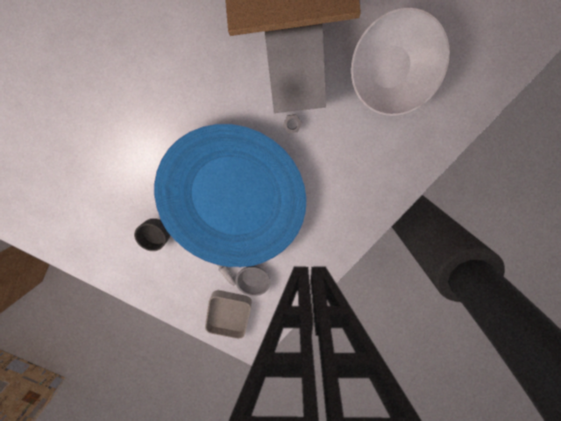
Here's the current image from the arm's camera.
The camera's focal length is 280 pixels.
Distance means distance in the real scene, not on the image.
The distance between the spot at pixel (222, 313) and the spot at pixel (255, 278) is 9.1 centimeters.
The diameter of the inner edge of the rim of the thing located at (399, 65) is 9.1 centimeters.
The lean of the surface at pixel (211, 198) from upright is 90 degrees.
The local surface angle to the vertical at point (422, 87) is 46 degrees.
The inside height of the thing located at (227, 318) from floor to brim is 1.3 centimeters.
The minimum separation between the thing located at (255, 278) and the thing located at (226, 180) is 1.1 centimeters.
